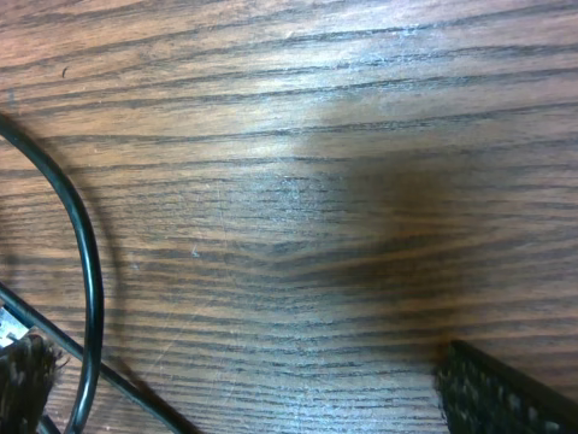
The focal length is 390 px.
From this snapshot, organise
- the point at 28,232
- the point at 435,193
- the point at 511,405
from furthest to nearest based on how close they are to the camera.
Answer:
the point at 28,232 → the point at 435,193 → the point at 511,405

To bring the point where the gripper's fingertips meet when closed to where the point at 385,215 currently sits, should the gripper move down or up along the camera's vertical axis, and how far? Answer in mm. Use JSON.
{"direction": "up", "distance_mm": 35}

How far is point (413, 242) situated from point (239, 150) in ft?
0.166

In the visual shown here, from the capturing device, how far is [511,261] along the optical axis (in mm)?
97

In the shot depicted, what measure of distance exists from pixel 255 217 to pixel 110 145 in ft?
0.159

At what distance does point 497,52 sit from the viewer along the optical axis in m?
0.091

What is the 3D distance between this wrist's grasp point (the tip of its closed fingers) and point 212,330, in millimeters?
24

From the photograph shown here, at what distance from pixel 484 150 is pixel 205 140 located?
2.71 inches

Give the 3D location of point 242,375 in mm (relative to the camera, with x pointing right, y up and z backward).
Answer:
(-14, -47, -115)

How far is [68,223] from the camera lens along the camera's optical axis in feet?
0.383

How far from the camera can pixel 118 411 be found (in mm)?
125

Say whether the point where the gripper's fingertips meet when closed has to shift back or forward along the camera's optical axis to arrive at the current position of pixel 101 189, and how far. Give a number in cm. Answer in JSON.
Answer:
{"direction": "forward", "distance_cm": 1.8}

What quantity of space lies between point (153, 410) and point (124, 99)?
0.315ft

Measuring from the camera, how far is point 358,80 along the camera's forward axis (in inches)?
3.79

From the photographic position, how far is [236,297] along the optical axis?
4.36 inches

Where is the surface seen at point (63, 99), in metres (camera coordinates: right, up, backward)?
(-0.067, 0.035, -0.110)

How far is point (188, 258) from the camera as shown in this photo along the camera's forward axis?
0.366 ft

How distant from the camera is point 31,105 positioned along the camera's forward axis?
0.368 ft

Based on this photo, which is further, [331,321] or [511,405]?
[331,321]

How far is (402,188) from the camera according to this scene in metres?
0.099

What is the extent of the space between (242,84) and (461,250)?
6.9cm

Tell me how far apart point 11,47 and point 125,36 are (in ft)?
0.130

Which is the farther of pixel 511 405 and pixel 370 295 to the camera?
pixel 370 295

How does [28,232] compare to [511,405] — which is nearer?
[511,405]

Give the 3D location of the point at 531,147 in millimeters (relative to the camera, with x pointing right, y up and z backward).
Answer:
(54, 16, -93)

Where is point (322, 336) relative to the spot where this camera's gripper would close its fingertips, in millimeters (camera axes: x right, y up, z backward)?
(18, 2, -14)

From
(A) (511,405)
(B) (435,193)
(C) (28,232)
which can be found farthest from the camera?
(C) (28,232)
